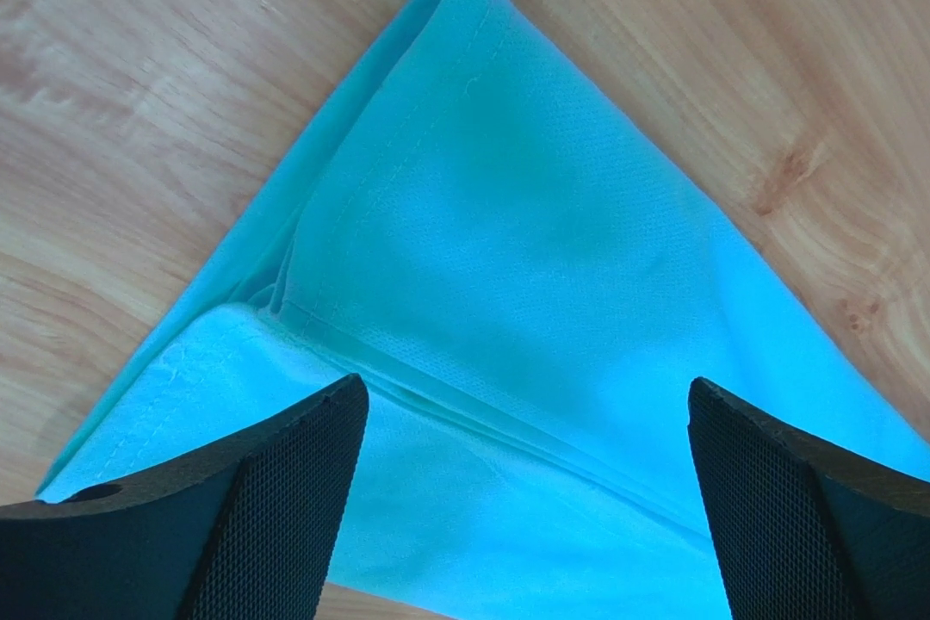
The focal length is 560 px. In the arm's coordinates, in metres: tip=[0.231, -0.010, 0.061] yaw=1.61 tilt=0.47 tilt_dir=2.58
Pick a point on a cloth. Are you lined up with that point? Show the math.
Cloth: pixel (476, 255)
Going straight down, the gripper lands at: (483, 296)
Offset right in the picture: about -0.002 m
Offset up in the picture: about 0.015 m
Picture right, in the arm's axes = (cos(yaw), sin(yaw)) = (cos(1.61), sin(1.61)) = (-0.039, 0.999)
Picture up, in the arm's axes = (-sin(yaw), cos(yaw)) = (-0.999, -0.039)
Move = offset right * picture right + offset up * picture up = -0.002 * (-0.039, 0.999) + 0.015 * (-0.999, -0.039) = (-0.015, -0.003) m
New position = tip + move = (0.231, -0.010) + (-0.015, -0.003) = (0.216, -0.013) m
Length of the move = sqrt((-0.015)^2 + (-0.003)^2) = 0.015 m
Lined up (within 0.02 m)? 0.015 < 0.02, so yes
